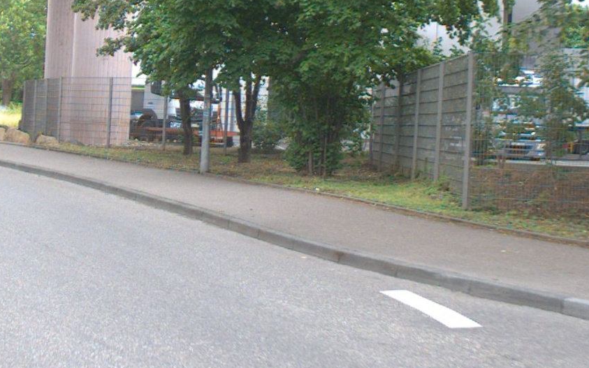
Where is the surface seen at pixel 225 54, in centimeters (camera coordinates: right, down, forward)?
(-130, -231, 2107)

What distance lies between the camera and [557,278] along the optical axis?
9.72 m

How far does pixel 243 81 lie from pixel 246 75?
196mm

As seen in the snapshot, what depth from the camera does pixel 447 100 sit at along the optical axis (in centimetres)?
1894

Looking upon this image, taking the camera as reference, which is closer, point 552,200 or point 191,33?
point 552,200

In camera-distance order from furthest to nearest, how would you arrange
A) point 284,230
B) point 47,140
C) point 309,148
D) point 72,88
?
point 72,88 > point 47,140 > point 309,148 > point 284,230

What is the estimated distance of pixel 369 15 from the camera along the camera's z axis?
20886 mm

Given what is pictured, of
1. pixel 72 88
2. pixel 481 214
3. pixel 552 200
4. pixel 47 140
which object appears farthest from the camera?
pixel 72 88

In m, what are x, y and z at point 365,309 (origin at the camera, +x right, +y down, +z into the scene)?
(0.54, 0.92, 8.79)

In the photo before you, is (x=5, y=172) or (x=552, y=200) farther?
(x=5, y=172)

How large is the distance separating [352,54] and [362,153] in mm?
4828

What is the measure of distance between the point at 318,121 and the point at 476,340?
15.7 m

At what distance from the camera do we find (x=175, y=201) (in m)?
16.5

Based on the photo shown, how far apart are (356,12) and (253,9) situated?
204 centimetres

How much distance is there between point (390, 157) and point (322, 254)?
13.9 m

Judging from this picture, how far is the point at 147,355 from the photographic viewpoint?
7067 mm

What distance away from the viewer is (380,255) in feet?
35.6

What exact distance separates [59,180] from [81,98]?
49.1 ft

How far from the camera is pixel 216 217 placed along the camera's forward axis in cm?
1464

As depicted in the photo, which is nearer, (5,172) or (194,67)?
(194,67)

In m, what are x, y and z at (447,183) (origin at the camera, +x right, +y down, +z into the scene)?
(2.44, -0.02, 18.30)

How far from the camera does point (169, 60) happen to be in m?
24.4

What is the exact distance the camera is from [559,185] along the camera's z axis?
1749 cm
